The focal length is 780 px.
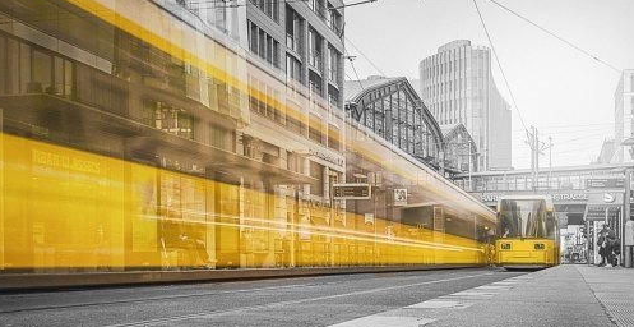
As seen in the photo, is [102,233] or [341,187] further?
[341,187]

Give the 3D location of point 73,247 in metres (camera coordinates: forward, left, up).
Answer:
(11.55, 3.48, -1.19)

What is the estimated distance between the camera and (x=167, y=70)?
12.6m

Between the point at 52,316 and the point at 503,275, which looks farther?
the point at 503,275

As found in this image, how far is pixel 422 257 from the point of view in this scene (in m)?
25.7

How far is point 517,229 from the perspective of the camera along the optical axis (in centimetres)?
3143

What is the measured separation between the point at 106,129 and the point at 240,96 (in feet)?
11.1

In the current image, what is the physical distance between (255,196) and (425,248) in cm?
1107

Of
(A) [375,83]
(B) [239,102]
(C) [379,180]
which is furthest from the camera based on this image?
(A) [375,83]

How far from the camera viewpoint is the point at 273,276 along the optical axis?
1786cm

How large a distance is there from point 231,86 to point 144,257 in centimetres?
336

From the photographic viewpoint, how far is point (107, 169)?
464 inches

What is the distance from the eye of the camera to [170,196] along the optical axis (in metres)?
13.1

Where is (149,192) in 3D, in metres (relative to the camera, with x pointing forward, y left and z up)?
(12.67, 2.64, -0.45)

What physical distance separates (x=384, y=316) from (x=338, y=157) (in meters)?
14.3

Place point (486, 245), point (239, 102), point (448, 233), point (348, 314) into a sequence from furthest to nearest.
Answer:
point (486, 245)
point (448, 233)
point (239, 102)
point (348, 314)

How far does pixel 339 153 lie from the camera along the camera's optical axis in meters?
20.2

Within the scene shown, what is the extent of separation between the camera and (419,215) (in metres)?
24.0

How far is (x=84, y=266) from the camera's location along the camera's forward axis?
11.7 m

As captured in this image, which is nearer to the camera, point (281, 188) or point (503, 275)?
point (281, 188)

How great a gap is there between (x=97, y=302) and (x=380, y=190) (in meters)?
13.6

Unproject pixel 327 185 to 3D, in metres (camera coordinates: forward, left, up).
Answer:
(19.99, -0.27, -0.57)

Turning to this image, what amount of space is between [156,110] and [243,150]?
107 inches
